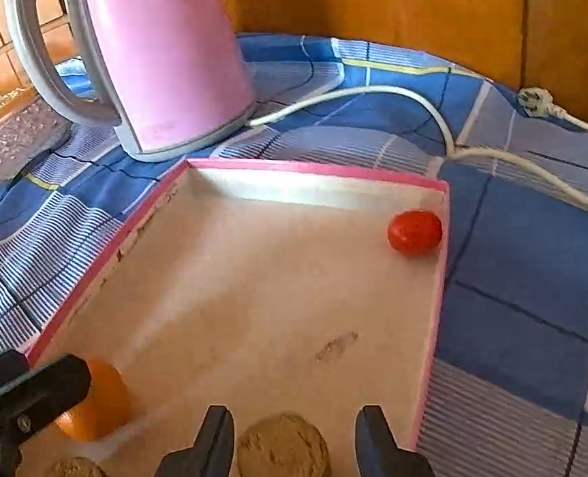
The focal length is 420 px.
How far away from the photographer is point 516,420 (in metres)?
0.155

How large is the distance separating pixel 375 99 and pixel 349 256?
0.212 m

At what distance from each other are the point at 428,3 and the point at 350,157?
222 millimetres

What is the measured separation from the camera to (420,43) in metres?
0.400

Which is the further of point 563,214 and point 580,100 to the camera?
point 580,100

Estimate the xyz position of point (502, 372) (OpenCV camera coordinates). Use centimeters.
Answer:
(10.0, 6.0, 17.4)

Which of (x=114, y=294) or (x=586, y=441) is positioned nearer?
(x=586, y=441)

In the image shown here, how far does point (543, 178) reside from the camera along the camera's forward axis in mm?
245

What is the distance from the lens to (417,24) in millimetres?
387

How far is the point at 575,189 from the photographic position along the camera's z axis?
0.804ft

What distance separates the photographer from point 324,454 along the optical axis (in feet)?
0.434

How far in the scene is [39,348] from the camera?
18.6 centimetres

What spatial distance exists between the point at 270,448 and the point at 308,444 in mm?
14

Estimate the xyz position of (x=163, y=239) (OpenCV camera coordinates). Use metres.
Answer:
(-0.085, -0.001, 0.268)

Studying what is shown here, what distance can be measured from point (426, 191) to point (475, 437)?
14.0cm

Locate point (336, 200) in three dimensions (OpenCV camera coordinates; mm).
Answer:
(27, -25, 267)

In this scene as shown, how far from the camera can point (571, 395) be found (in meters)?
0.157

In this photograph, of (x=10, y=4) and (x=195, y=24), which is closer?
(x=10, y=4)

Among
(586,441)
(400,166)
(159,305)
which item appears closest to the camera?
(586,441)

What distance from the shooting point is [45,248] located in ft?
1.007

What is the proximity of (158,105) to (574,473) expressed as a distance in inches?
14.98

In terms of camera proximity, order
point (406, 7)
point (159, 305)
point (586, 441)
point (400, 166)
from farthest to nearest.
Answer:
point (406, 7) > point (400, 166) > point (159, 305) > point (586, 441)

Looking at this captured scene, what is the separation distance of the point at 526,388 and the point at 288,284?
13.6cm
